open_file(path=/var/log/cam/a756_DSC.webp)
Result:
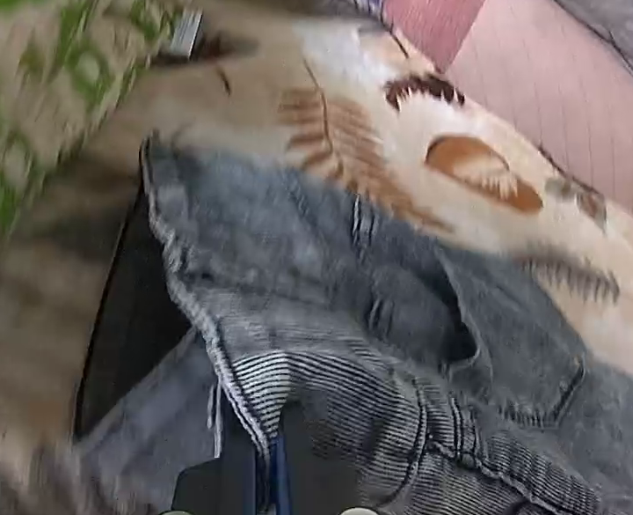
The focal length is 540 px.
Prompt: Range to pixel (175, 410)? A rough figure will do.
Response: 8 inches.

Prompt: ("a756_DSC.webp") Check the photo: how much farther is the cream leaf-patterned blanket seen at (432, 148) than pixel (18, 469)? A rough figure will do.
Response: 13 inches.

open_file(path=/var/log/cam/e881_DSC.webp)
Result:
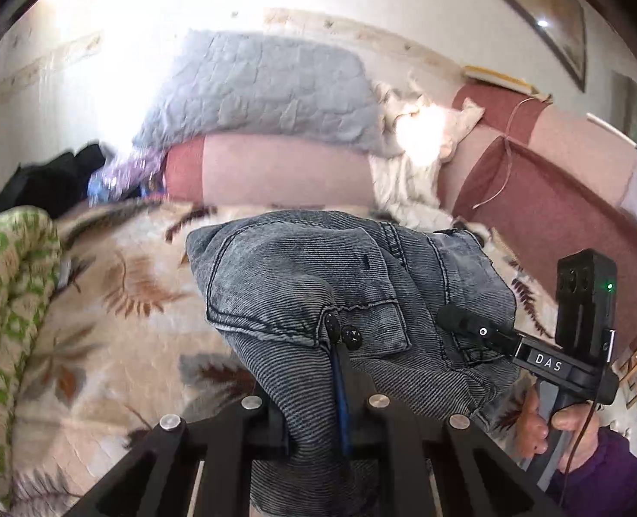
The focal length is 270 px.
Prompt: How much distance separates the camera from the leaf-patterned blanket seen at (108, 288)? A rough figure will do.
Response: 12 inches.

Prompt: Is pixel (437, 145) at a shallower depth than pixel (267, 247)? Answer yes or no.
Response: No.

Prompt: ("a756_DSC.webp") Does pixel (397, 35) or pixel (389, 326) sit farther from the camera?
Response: Pixel (397, 35).

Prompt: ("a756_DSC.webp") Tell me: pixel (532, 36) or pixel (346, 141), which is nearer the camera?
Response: Pixel (346, 141).

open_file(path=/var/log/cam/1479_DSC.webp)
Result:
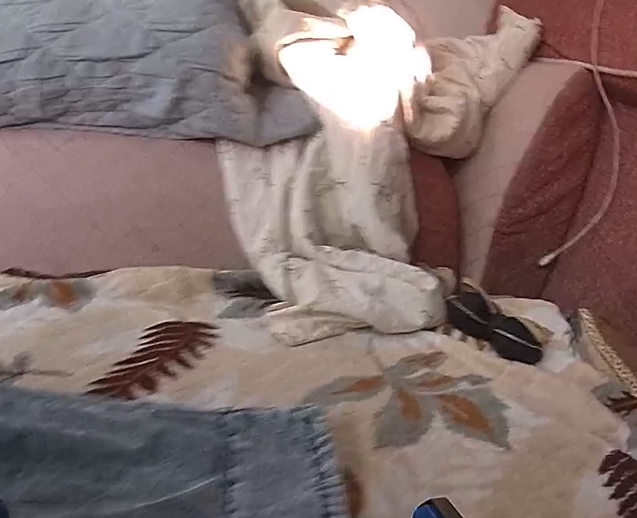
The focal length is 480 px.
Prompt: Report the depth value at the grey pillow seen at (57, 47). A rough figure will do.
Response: 17 inches.

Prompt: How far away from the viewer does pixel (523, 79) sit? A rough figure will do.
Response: 25 inches.

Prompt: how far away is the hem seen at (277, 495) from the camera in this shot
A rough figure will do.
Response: 9 inches.

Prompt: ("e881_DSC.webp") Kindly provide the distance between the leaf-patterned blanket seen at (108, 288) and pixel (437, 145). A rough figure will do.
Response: 32 inches.

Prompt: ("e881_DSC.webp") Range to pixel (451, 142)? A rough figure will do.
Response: 29 inches.

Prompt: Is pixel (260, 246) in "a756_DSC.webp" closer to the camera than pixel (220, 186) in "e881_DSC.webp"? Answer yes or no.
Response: Yes.

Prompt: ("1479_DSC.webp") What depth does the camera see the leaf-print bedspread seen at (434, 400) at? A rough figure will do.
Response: 14 inches.

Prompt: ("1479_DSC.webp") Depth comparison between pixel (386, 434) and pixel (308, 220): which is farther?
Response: Pixel (308, 220).

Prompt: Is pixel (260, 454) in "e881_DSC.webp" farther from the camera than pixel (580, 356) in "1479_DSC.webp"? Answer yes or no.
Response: No.

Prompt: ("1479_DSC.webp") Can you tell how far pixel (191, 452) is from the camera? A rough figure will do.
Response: 10 inches.

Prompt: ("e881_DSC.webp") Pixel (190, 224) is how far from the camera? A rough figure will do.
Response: 20 inches.

